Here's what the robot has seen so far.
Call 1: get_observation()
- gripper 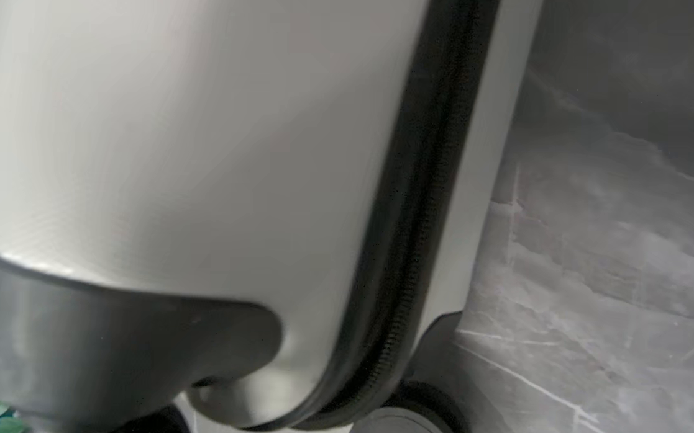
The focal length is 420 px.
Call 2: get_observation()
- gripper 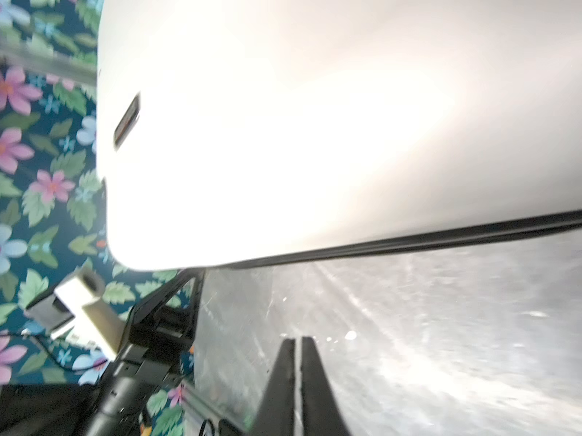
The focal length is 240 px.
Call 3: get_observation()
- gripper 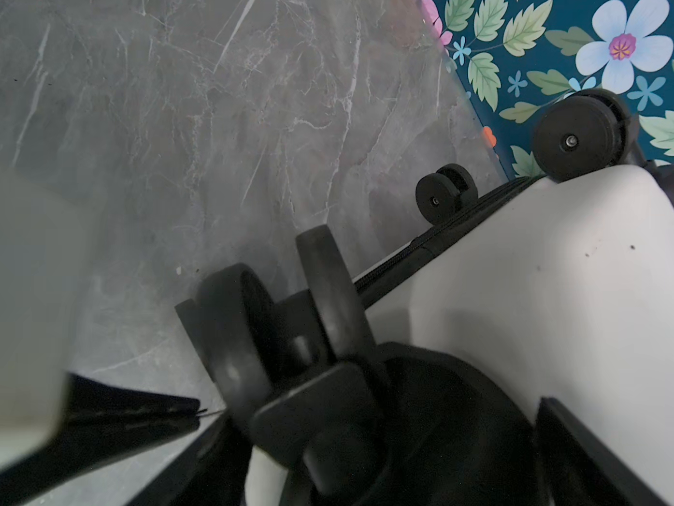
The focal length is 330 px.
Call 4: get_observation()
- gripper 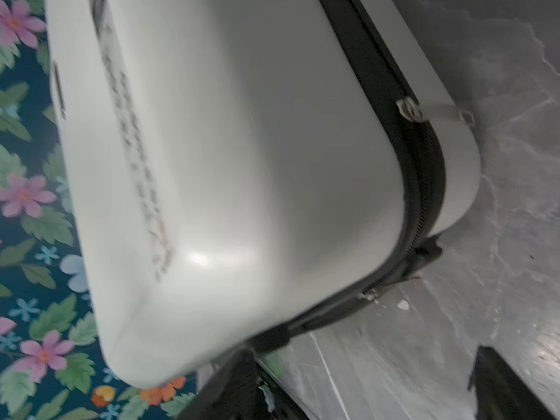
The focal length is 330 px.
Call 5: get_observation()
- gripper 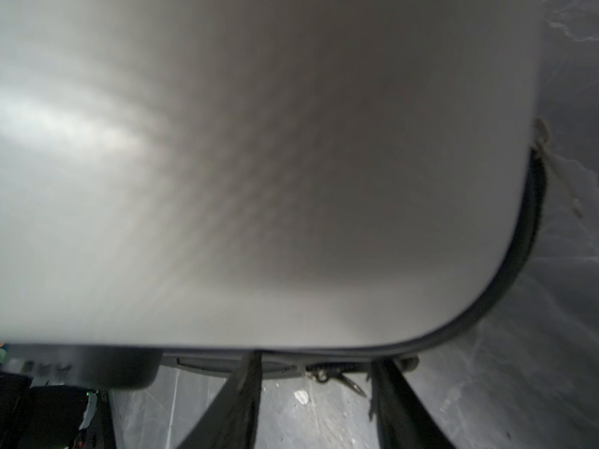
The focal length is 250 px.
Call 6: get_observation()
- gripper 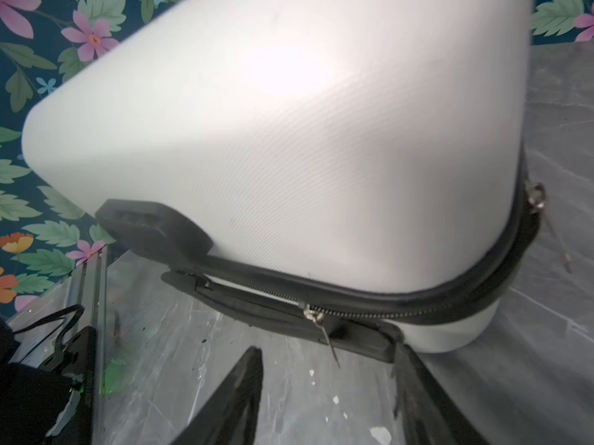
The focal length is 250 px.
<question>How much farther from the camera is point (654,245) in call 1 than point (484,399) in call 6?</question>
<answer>5.6 centimeters</answer>
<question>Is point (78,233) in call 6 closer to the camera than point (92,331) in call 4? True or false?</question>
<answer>true</answer>
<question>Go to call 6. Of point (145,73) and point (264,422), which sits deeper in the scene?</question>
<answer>point (264,422)</answer>
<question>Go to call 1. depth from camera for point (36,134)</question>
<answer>roughly 6.5 centimeters</answer>
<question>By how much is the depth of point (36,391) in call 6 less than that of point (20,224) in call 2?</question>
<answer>24.4 centimeters</answer>
